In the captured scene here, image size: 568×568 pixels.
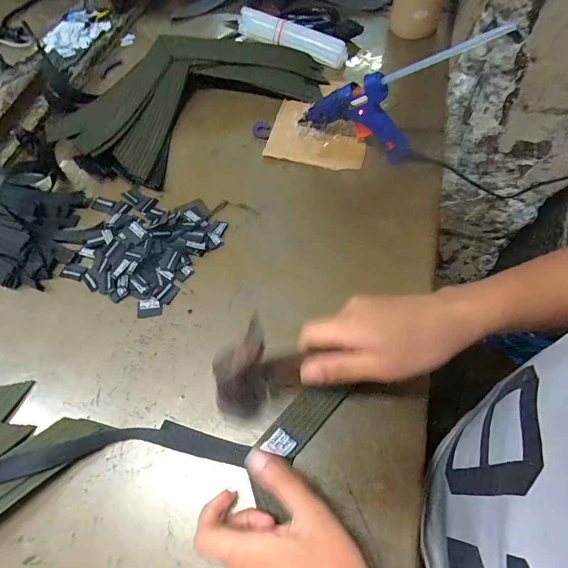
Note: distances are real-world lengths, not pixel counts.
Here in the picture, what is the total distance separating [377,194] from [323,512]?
34.9 centimetres

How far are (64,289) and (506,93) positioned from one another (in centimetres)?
58.1

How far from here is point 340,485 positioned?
305 millimetres

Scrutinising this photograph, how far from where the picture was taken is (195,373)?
35.1cm

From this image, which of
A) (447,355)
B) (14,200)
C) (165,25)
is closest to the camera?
(447,355)

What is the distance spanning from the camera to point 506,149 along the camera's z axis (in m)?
0.531

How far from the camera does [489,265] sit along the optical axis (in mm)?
775

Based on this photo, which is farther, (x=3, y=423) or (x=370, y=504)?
(x=3, y=423)

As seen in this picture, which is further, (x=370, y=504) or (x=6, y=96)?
(x=6, y=96)

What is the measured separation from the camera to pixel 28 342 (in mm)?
368

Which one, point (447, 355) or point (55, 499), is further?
point (55, 499)

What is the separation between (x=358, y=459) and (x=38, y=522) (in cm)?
26.3

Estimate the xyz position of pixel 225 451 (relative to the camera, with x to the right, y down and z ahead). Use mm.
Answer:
(-50, 143, 317)

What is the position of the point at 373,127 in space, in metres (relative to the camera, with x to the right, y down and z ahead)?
(0.109, -0.191, 0.455)

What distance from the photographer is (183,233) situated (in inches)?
16.50

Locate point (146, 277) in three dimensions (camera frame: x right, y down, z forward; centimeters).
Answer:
(-14.7, -0.7, 39.6)

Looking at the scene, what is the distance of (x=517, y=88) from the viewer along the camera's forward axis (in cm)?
46.3

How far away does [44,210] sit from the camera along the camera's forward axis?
43.6 centimetres

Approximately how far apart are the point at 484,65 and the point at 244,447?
1.791ft

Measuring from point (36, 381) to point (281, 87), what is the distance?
0.468 meters

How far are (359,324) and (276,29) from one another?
1.762ft

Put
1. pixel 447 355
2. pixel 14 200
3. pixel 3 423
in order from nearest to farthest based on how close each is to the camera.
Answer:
pixel 447 355 < pixel 3 423 < pixel 14 200

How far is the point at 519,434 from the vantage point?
0.802 ft
